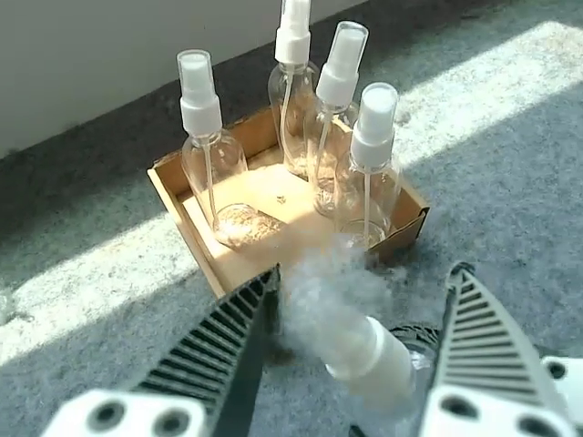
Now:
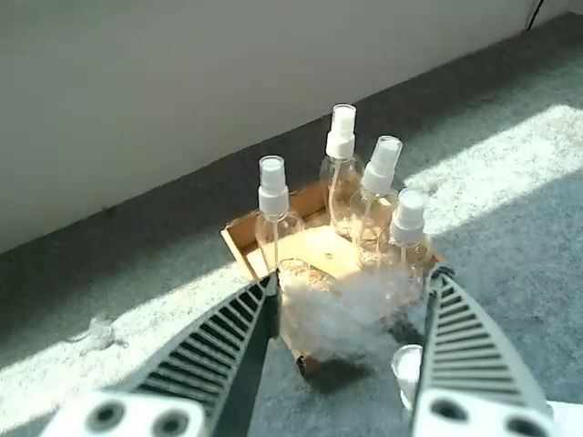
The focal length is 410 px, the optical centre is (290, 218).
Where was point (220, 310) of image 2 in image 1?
on the gripper
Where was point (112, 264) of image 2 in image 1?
[18, 219]
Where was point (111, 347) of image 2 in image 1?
[12, 321]
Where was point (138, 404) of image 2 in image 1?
on the gripper
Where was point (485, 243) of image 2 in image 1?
[463, 178]
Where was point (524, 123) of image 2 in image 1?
[509, 42]
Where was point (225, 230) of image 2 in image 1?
[152, 170]
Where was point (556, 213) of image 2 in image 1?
[543, 141]
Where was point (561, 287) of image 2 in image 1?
[547, 225]
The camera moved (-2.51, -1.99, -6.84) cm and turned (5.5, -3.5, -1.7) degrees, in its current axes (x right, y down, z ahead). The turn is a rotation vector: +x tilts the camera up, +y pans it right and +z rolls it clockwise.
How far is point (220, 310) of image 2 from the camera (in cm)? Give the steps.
In image 1: it moves with the camera, so can't triangulate
Estimated depth ≈ 11.1 cm
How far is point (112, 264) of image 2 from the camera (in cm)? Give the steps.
In image 1: (18, 219)
Lens distortion: small
With the camera's turn undone = (18, 219) rotated by (-5.5, 3.5, 1.7) degrees = (51, 250)
Parallax in x = 51 − 112 = -61 px
Pixels from centre = 51 − 290 = -239 px
Depth = (focal length × move right − pixels from centre × move ahead) / parallax = (410 × (-2.51) − (-239) × (-6.84)) / (-61) = (-1029.1 − 1634.76) / (-61) = -2663.86 / (-61) = 43.7 cm
